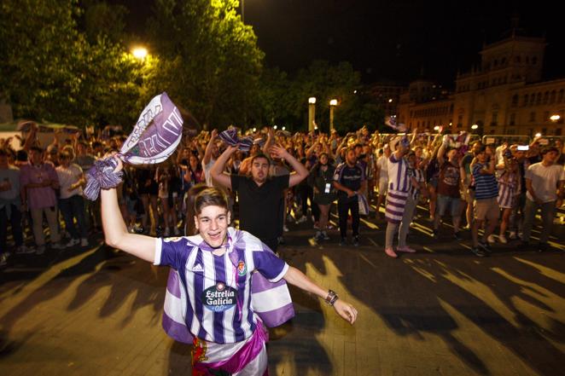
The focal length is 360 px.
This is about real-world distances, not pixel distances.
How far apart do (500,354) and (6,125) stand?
14834mm

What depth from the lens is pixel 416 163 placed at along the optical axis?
8375 millimetres

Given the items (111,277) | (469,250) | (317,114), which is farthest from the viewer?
(317,114)

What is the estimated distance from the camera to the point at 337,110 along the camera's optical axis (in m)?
44.2

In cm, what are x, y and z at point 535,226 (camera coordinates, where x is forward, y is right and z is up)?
(945, 670, -102)

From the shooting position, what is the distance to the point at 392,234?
714 cm

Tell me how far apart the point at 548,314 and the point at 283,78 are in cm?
4158

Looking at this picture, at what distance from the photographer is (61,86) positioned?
12250mm

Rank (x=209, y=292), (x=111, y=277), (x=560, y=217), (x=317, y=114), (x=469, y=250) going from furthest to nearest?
1. (x=317, y=114)
2. (x=560, y=217)
3. (x=469, y=250)
4. (x=111, y=277)
5. (x=209, y=292)

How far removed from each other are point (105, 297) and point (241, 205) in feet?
8.99

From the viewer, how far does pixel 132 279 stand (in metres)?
5.97

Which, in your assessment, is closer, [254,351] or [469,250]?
[254,351]

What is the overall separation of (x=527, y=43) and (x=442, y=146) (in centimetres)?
7988

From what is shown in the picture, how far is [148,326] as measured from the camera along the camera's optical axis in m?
4.53

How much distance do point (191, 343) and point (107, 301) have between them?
11.4ft

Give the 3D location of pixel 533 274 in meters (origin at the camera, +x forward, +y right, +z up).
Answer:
(6.23, 4.39, -1.52)

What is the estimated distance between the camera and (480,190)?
23.3 ft

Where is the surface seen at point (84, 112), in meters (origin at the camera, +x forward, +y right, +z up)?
(13.61, -7.57, 2.90)

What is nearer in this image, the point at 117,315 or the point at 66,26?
the point at 117,315

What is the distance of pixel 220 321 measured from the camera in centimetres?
221

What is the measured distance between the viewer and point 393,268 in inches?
258

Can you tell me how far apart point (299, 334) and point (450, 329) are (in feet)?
6.24
